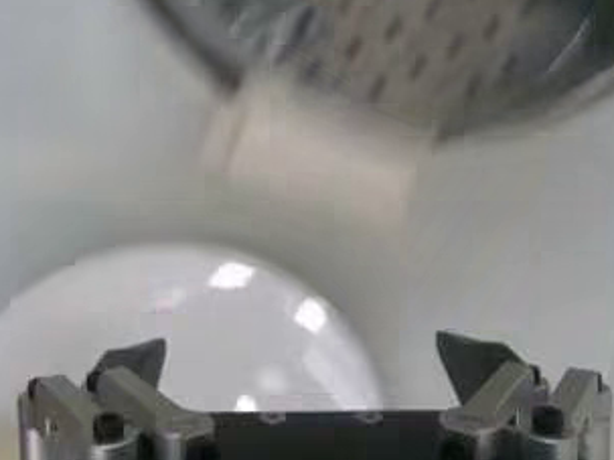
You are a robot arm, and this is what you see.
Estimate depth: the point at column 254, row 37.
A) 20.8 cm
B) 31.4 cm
B
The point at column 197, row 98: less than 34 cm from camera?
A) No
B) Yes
A
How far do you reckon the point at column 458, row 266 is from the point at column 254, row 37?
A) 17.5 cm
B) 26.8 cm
B
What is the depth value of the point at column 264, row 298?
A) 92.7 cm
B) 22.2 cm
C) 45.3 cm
C
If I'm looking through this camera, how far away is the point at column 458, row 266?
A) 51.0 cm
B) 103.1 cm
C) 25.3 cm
A
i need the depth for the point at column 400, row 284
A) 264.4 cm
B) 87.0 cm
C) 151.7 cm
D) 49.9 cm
D
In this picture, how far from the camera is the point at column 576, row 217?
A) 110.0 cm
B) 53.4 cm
B
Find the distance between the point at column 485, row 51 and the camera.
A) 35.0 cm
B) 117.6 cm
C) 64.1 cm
A
